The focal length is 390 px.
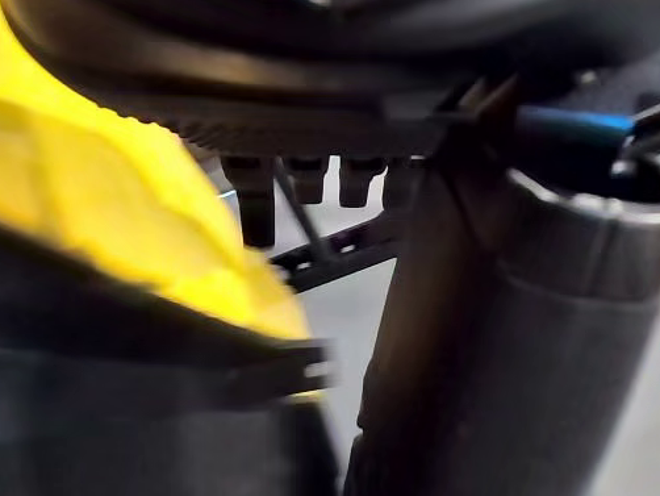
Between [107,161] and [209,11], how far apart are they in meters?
0.12

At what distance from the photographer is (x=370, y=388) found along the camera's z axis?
76mm

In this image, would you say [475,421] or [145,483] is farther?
[145,483]

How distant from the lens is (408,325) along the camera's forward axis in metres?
0.06

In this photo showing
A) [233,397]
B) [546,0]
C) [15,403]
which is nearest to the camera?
[546,0]

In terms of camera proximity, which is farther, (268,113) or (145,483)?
(145,483)

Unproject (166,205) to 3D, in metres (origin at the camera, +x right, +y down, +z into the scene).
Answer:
(-0.070, -0.018, 0.166)

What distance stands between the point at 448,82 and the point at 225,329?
3.86 inches

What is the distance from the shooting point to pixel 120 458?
90 mm

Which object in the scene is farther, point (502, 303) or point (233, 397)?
point (233, 397)

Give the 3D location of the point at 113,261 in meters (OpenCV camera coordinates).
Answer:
(-0.072, 0.004, 0.128)

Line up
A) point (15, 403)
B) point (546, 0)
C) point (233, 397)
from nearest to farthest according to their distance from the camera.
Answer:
point (546, 0), point (15, 403), point (233, 397)

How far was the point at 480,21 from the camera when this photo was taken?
40 millimetres

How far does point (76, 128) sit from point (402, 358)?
5.31 inches

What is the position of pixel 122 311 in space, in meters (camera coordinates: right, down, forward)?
(-0.049, 0.015, 0.092)

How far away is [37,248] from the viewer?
3.28 inches

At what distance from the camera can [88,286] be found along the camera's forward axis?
0.09m

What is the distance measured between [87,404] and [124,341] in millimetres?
16

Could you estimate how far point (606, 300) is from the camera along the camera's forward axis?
0.04 m

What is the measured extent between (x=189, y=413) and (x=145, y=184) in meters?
0.09

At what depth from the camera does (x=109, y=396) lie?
3.69 inches

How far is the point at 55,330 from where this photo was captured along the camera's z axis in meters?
0.09

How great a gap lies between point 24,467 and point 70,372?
0.04 m
